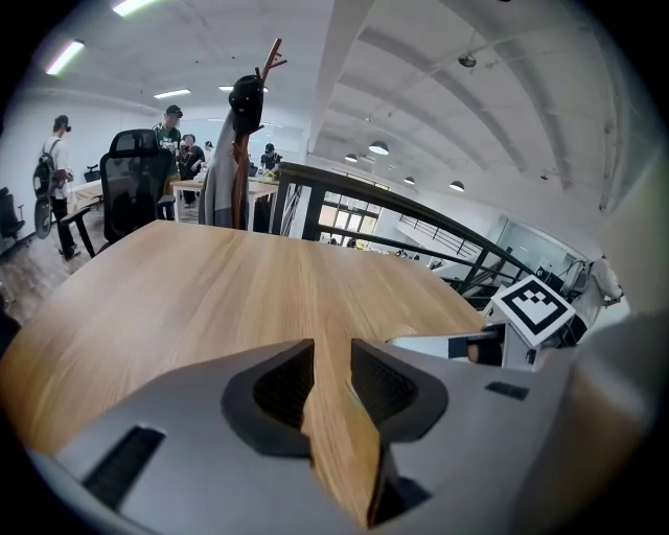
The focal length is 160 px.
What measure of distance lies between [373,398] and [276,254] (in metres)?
0.411

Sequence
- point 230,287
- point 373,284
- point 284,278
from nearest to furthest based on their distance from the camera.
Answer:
point 230,287 → point 284,278 → point 373,284

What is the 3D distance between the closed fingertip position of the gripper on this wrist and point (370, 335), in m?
0.179

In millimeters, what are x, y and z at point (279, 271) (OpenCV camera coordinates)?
(-128, 18, 361)

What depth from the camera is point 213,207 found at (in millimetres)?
671

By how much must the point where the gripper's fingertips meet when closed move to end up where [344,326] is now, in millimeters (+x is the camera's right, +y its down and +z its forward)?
(12, 59, 158)

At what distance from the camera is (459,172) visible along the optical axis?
161.79 inches

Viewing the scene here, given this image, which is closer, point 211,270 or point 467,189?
point 211,270

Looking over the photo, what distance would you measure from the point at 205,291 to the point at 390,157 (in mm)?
6666

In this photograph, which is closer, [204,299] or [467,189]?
[204,299]

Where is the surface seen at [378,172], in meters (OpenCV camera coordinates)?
(1.834, -3.660, 5.649)

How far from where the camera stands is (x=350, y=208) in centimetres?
617.7

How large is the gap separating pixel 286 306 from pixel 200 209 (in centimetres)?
81.5

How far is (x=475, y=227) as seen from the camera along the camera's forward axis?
405.4cm

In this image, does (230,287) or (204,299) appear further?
(230,287)

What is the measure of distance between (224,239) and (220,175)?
470 mm

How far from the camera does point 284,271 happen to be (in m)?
0.367

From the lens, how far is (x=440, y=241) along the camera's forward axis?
198.01 inches

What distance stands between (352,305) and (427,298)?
26.2 centimetres

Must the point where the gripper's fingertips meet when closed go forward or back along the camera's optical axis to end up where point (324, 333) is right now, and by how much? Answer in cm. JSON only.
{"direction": "forward", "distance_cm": 13.3}

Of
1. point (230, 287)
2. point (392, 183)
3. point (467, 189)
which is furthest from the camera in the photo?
point (392, 183)

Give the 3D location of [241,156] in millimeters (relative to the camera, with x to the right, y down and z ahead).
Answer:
(-455, -538, 625)

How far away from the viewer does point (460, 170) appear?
4.051 metres

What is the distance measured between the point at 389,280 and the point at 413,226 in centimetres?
632.3

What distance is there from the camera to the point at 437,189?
4.957 metres

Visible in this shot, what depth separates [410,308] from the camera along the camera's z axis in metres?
0.361

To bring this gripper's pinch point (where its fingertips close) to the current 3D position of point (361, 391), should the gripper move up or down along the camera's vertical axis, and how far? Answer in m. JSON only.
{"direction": "down", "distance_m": 0.030}
